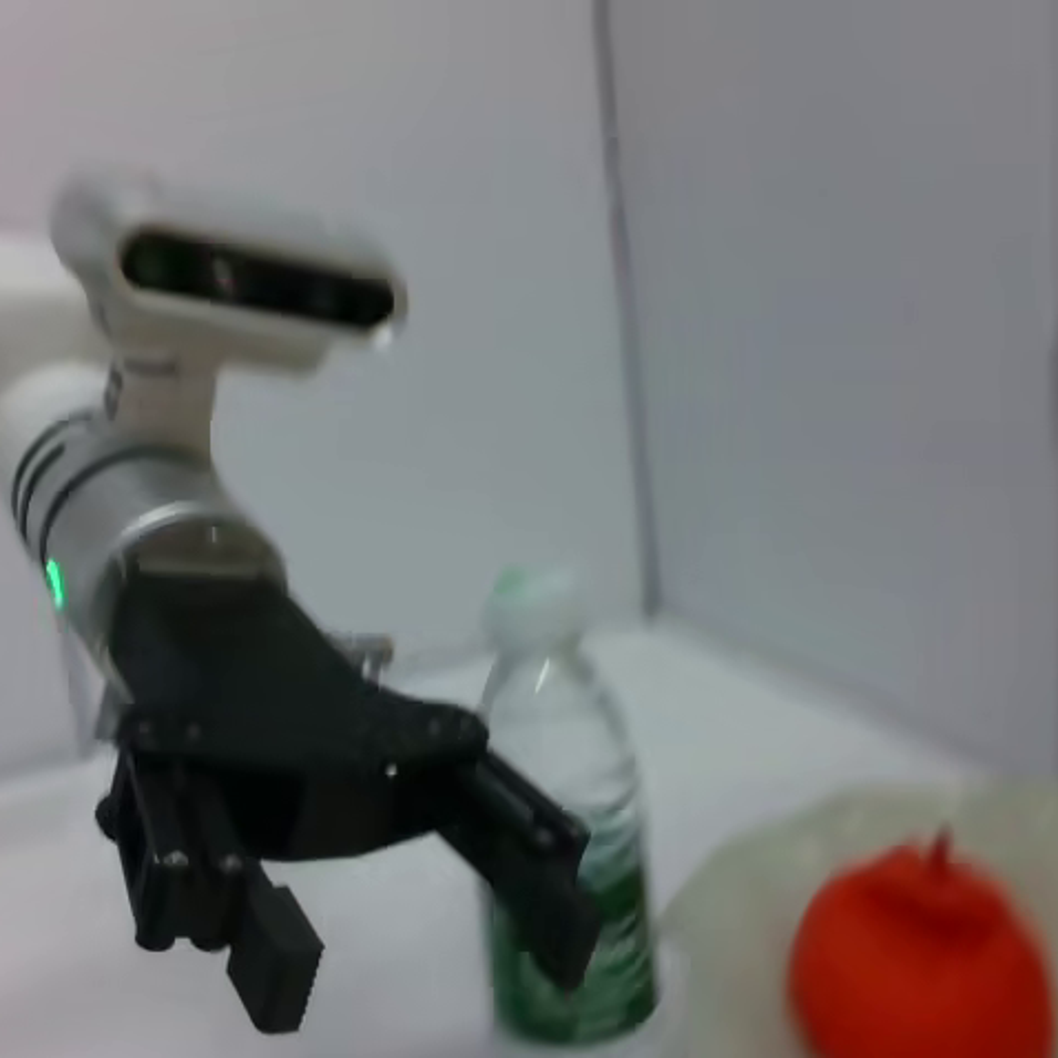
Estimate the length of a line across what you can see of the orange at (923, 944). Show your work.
Actual span ~ 7.8 cm
Edge pixels: (793, 944), (1039, 944)
Span in the image = 1039 - 793 = 246 px
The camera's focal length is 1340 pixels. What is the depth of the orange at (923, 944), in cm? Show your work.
Distance from the camera = focal length * actual span / span in the image = 1340 * 7.8 / 246 = 42.5 cm
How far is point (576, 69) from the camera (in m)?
0.896
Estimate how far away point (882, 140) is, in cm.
65.8
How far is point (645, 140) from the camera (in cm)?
87.5
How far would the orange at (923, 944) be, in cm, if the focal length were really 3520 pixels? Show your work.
Distance from the camera = focal length * actual span / span in the image = 3520 * 7.8 / 246 = 111.6 cm
